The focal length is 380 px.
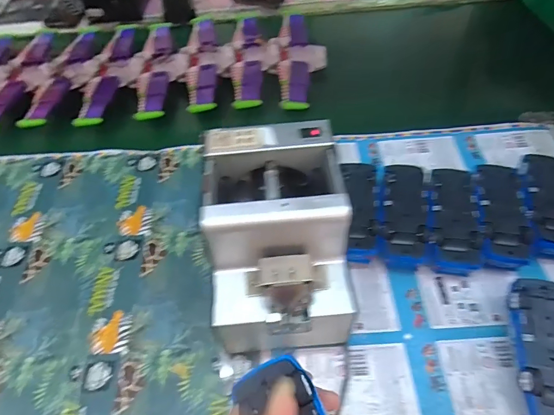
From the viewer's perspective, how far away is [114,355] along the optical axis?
0.391m

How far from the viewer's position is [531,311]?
357mm

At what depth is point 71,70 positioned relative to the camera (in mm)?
671

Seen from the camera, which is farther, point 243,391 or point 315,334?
point 315,334

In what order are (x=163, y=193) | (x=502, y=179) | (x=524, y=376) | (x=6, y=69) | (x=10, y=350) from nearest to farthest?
(x=524, y=376)
(x=10, y=350)
(x=502, y=179)
(x=163, y=193)
(x=6, y=69)

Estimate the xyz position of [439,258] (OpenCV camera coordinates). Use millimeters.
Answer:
(173, 54, 407)

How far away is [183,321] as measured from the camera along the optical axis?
0.407 metres

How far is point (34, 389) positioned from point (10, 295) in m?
0.120

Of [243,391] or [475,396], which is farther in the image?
[475,396]

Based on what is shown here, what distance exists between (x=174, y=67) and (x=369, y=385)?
0.580m

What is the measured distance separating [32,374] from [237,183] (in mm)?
280

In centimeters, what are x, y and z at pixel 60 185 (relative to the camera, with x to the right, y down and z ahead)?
(-30.2, -3.1, 53.2)

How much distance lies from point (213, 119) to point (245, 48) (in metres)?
0.147

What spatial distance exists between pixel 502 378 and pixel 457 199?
18.9 centimetres

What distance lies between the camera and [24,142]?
63.1cm

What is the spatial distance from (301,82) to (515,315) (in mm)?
447

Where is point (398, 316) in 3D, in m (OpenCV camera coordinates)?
(0.127, 0.114, 0.401)

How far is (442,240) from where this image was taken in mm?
412

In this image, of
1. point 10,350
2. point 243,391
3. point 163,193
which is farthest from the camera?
point 163,193

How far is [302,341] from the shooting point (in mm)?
392

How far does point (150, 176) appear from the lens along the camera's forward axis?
537 millimetres

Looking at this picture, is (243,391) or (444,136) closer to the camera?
(243,391)

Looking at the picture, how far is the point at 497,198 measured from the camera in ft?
1.447
